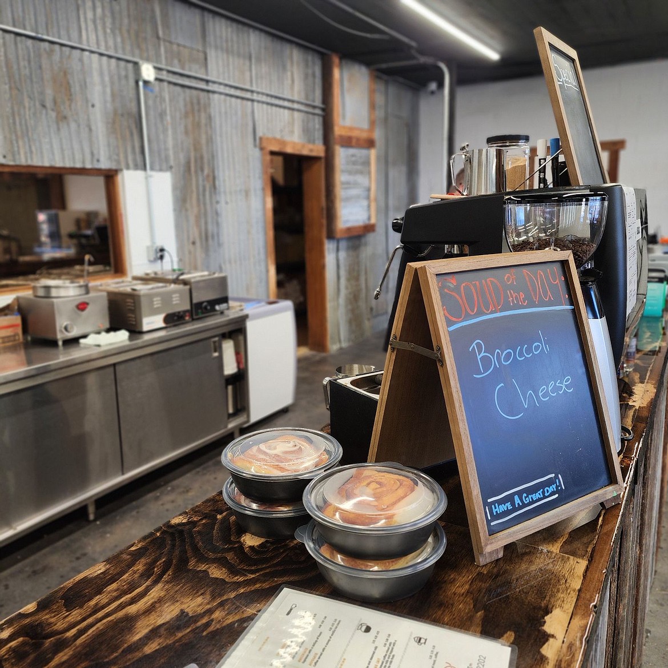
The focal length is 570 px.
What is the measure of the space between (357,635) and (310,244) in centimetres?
558

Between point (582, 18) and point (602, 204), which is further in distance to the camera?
point (582, 18)

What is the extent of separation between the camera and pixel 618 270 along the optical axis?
1324 mm

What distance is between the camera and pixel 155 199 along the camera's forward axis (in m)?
4.02

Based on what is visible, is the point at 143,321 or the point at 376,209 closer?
the point at 143,321

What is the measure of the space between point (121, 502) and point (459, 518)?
2.60 meters

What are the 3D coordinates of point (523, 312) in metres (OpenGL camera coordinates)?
(0.34, 0.04, -1.03)

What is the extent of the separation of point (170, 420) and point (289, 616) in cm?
266

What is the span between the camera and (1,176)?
7.64 meters

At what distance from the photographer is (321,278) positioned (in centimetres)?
615

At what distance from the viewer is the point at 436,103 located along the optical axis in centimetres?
779

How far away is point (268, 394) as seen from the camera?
4.16 meters

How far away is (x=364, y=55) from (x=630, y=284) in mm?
5304

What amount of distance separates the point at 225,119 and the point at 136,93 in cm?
92

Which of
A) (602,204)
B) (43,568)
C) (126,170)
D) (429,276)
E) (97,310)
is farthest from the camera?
(126,170)

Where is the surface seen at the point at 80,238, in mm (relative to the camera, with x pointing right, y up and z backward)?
(-2991, 1123, -6715)

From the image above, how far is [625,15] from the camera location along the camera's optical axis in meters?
4.98

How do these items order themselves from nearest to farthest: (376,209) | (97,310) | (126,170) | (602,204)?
(602,204) < (97,310) < (126,170) < (376,209)

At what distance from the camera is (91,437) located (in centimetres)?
285

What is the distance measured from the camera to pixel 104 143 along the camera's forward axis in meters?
3.62

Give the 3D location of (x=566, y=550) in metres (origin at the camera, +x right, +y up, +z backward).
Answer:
(0.39, -0.36, -0.94)

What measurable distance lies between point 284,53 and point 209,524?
5085mm

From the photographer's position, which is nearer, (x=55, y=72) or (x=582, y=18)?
(x=55, y=72)
